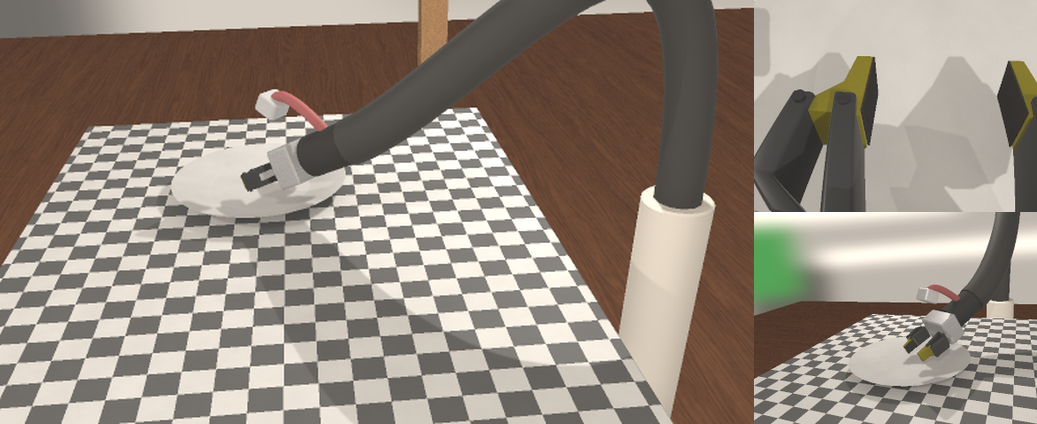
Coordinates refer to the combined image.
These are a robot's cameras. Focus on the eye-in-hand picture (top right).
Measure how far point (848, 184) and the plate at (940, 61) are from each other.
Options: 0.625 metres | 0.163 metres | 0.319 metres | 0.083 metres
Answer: 0.083 metres
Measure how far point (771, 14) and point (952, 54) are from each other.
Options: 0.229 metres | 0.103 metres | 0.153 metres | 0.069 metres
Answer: 0.103 metres
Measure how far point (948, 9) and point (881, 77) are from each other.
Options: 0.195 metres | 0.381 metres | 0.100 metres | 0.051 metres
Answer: 0.051 metres
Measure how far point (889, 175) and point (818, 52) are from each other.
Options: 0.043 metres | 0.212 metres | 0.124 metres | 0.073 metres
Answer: 0.073 metres
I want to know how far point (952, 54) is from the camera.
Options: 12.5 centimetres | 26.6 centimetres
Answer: 12.5 centimetres
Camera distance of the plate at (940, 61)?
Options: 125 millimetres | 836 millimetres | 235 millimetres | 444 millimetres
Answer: 125 millimetres
